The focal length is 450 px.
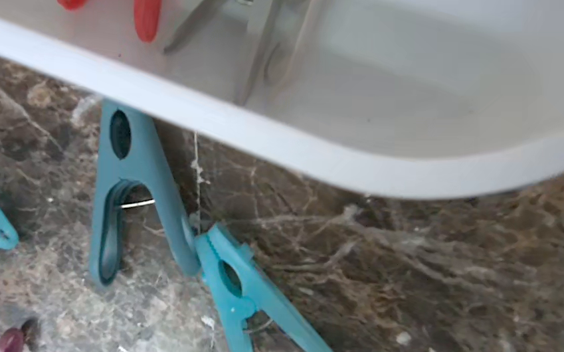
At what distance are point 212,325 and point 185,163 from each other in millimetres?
51

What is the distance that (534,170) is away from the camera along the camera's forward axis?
0.08 meters

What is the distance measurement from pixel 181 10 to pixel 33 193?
75 mm

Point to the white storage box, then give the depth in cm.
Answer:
[464,165], 7.6 cm

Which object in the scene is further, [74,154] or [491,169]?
[74,154]

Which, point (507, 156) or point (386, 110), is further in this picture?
point (386, 110)

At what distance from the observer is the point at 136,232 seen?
143 mm

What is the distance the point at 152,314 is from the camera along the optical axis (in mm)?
142

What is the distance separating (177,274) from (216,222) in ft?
0.07

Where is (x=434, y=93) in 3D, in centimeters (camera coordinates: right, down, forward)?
(4.0, -2.0, 13.8)

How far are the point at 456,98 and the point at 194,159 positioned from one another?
7.5cm

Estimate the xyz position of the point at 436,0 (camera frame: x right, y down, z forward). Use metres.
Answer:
(0.040, -0.043, 0.141)

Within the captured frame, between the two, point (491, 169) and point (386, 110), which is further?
point (386, 110)

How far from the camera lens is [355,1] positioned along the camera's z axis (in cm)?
14.1

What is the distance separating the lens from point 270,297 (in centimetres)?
13.0

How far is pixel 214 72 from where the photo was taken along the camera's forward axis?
0.14m

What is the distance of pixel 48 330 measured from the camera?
0.467ft

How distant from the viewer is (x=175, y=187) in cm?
13.4
